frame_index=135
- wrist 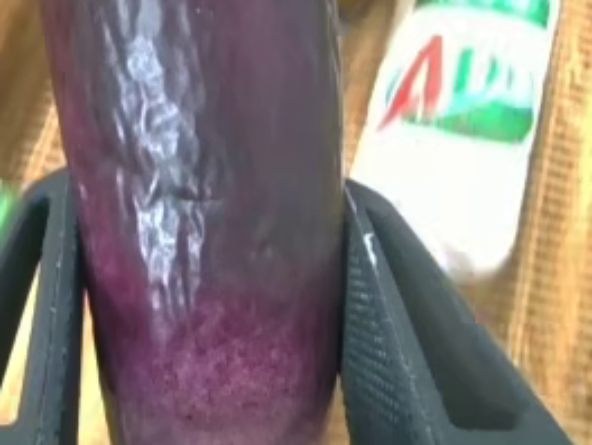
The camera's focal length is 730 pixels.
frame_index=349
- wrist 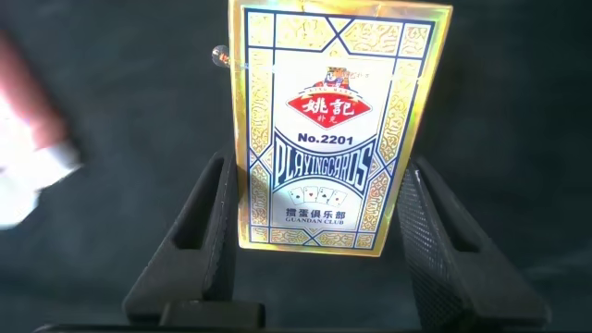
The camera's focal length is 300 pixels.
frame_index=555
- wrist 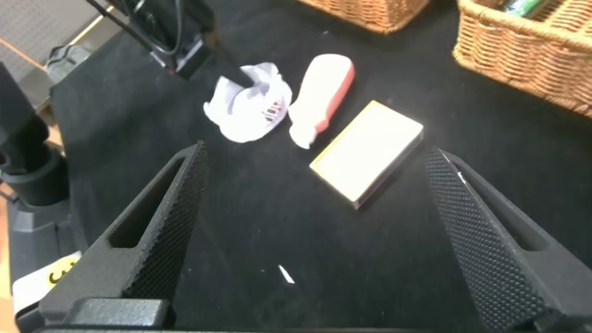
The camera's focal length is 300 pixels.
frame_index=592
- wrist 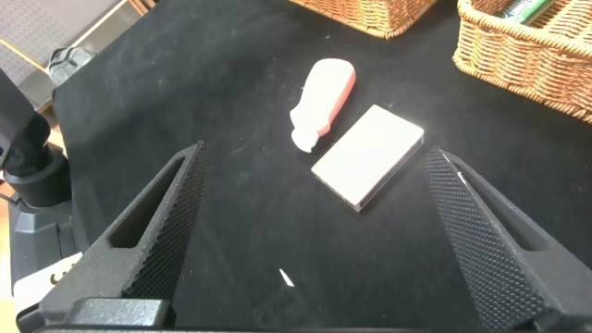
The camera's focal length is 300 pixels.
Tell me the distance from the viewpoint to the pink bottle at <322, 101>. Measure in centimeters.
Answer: 33 centimetres
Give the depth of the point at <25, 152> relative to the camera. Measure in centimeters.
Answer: 44 centimetres
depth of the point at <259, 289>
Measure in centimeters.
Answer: 28 centimetres
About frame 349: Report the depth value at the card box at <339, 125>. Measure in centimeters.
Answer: 11 centimetres
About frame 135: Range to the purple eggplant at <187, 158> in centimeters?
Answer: 8 centimetres
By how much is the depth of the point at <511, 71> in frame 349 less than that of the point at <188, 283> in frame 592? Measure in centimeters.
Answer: 18 centimetres
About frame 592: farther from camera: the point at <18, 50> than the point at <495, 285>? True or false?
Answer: true
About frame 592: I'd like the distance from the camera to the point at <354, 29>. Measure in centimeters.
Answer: 40 centimetres
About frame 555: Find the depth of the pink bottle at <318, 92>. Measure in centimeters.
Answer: 33 centimetres
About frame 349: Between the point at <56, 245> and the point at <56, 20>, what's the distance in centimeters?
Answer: 19 centimetres
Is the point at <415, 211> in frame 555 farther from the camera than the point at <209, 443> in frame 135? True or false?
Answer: true
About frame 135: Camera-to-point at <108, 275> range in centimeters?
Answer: 9 centimetres
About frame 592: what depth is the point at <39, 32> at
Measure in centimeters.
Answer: 208 centimetres
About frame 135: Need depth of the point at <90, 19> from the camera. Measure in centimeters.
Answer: 8 centimetres
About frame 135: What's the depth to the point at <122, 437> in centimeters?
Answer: 10 centimetres
